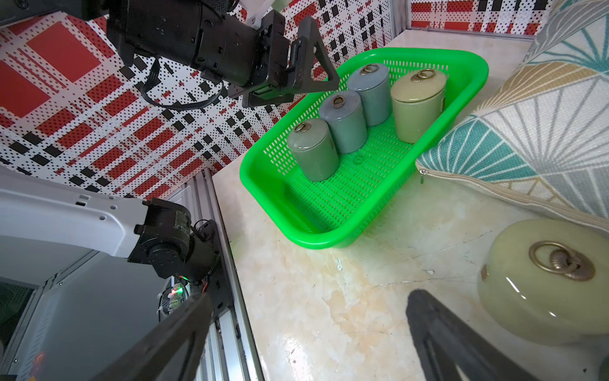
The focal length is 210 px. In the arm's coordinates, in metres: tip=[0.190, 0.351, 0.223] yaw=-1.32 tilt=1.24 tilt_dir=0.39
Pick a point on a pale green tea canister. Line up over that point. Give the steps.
Pale green tea canister: at (544, 284)
Where the gripper would land: (374, 365)
Error right in the picture ~ 0.145 m
Error up in the picture ~ 0.033 m
Picture right, in the arm's axes = (cos(yaw), sin(yaw)) = (cos(-1.32), sin(-1.32)) = (0.248, -0.969)
Picture up, in the arm's axes = (-sin(yaw), cos(yaw)) = (0.969, 0.248)
Move = error right * picture right + error up * picture up = 0.145 * (0.248, -0.969) + 0.033 * (0.969, 0.248) = (0.068, -0.132) m
Target = tip + move = (0.190, 0.351) + (0.068, -0.132) = (0.258, 0.219) m
Length of the move = sqrt(0.068**2 + (-0.132)**2) = 0.148 m
Already lined up (within 0.02 m)? 0.148 >= 0.02, so no
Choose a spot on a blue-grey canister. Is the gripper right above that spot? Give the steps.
Blue-grey canister: at (343, 124)
Where the gripper would land: (374, 365)
Error right in the picture ~ 0.022 m (as if seen from straight overhead; perspective puts the point's pixel left of the landing spot)
Error up in the picture ~ 0.312 m
Picture right, in the arm's axes = (cos(yaw), sin(yaw)) = (cos(-1.32), sin(-1.32)) = (0.248, -0.969)
Picture up, in the arm's axes = (-sin(yaw), cos(yaw)) = (0.969, 0.248)
Move = error right * picture right + error up * picture up = 0.022 * (0.248, -0.969) + 0.312 * (0.969, 0.248) = (0.308, 0.056) m
Target = tip + move = (0.190, 0.351) + (0.308, 0.056) = (0.498, 0.407) m
Length of the move = sqrt(0.308**2 + 0.056**2) = 0.313 m
Lined up (within 0.02 m)? 0.313 >= 0.02, so no
